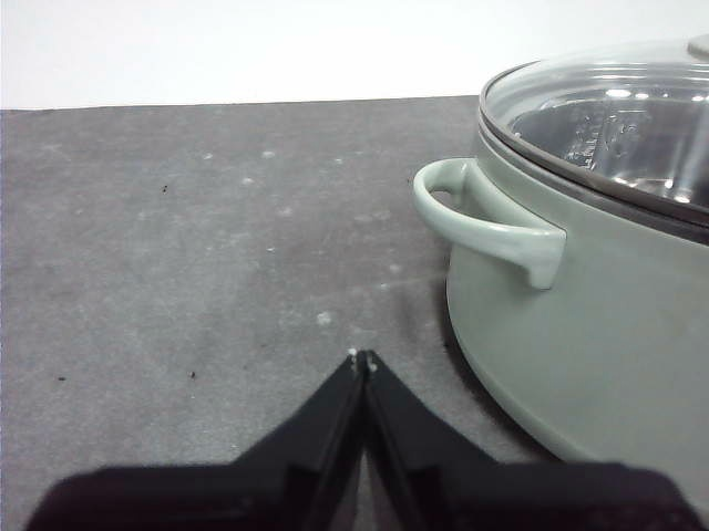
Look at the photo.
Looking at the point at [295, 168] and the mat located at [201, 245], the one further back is the point at [295, 168].
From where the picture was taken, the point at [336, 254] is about 16 inches away.
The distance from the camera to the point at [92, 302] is 14 inches.
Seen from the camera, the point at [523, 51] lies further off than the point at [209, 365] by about 18 inches.
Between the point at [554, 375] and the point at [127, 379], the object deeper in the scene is the point at [127, 379].
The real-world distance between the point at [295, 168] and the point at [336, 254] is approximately 7 inches.
